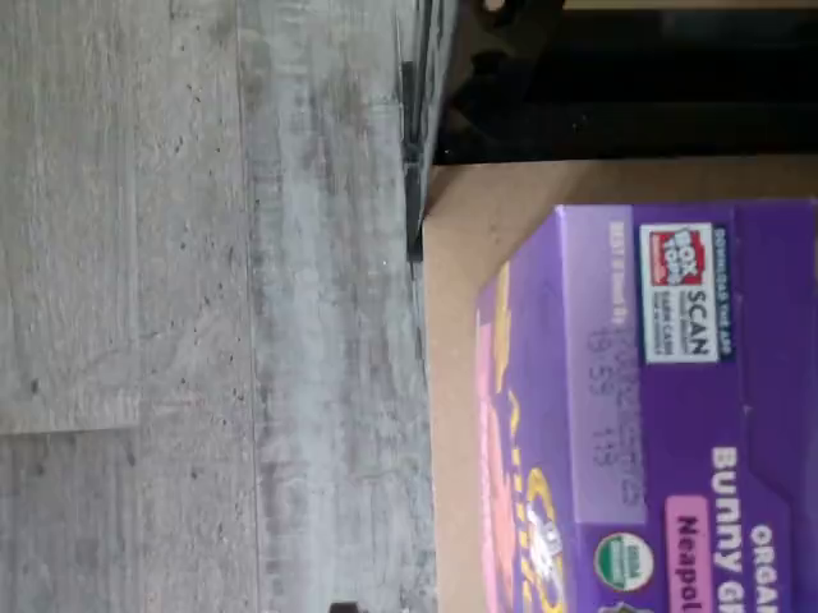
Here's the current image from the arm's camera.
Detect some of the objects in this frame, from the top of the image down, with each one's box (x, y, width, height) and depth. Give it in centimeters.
1. black metal frame: [435, 0, 383, 165]; 28.7 cm
2. brown cardboard box: [424, 157, 394, 456]; 34.4 cm
3. purple snack box: [477, 201, 341, 412]; 13.6 cm

